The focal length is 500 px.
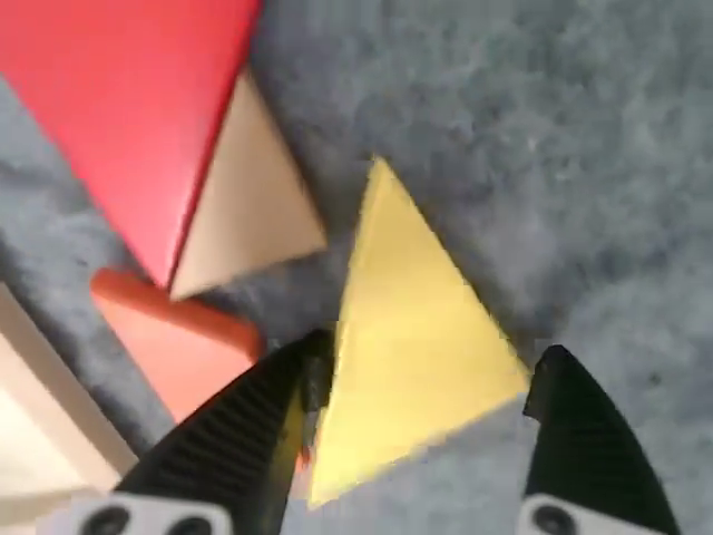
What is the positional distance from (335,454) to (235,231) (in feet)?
0.216

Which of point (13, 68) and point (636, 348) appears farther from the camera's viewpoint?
point (636, 348)

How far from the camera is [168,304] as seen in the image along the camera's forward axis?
0.108 m

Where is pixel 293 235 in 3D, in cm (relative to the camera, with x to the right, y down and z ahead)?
(-1.4, -0.6, 9.6)

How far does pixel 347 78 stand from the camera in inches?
3.48

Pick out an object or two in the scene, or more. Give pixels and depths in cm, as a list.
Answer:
- red triangle [124,99]: 8.1 cm
- yellow triangle [412,336]: 11.0 cm
- bare-wood triangle [240,206]: 9.2 cm

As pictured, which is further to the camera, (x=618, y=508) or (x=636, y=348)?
(x=636, y=348)

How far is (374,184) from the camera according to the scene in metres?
0.096

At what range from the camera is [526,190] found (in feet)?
0.329

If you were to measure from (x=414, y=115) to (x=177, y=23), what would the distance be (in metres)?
0.041

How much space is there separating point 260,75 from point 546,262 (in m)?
0.070

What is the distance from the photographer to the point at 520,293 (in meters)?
0.115

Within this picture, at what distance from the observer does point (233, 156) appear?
0.286ft

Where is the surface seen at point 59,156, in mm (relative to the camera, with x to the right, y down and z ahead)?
(-58, -21, 95)

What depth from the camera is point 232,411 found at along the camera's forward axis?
94mm

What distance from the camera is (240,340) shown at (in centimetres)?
11.3

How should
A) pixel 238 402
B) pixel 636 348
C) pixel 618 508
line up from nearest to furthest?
1. pixel 618 508
2. pixel 238 402
3. pixel 636 348

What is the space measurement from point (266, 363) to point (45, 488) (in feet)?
0.323
